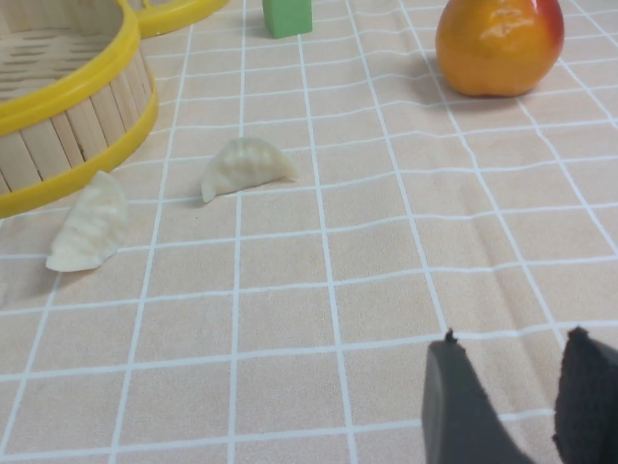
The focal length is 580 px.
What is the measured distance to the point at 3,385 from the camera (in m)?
0.26

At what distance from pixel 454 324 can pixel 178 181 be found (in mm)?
192

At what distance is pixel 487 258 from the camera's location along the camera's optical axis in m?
0.30

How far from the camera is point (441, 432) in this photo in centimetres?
9.2

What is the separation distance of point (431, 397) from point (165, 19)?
1.604 ft

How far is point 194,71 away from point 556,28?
0.27 meters

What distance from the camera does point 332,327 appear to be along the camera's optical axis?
0.28m

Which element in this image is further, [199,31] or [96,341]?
[199,31]

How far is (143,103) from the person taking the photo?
39.8 cm

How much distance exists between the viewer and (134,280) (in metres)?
0.31

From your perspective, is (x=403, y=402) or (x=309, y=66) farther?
(x=309, y=66)

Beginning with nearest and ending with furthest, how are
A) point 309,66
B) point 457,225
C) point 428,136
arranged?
point 457,225, point 428,136, point 309,66

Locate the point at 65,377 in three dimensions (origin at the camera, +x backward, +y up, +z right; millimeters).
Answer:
(-263, -67, -112)

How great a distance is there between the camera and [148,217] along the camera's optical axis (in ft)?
1.13

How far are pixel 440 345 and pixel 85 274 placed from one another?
243 millimetres

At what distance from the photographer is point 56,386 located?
259 millimetres

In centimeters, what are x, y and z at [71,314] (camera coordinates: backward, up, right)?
(-29.1, -4.2, -12.1)

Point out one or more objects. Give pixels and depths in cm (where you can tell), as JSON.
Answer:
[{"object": "green cube", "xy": [288, 15]}, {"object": "pear", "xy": [498, 49], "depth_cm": 38.5}]
